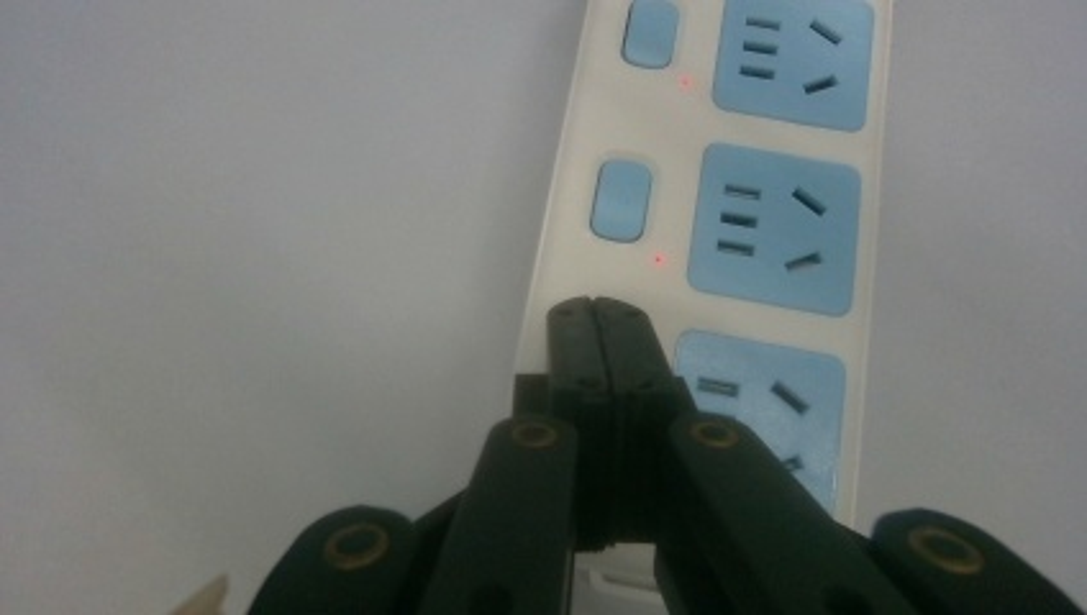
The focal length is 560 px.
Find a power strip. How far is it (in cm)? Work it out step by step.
Pixel: (711, 224)
Opposite edges: (542, 235), (871, 261)
Apparent size = √((871 - 542)² + (261 - 235)²) = 330 px
Real size ≈ 7.1 cm
Depth = focal length × real size / apparent size = 560 × 7.1 / 330 = 12.0 cm
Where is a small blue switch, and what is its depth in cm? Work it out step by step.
Pixel: (624, 183)
Opposite edges: (595, 196), (648, 204)
Apparent size = √((648 - 595)² + (204 - 196)²) = 54 px
Real size ≈ 1.2 cm
Depth = focal length × real size / apparent size = 560 × 1.2 / 54 = 12.4 cm
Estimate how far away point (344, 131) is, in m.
0.156
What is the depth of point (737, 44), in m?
0.130
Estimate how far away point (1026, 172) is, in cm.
15.7
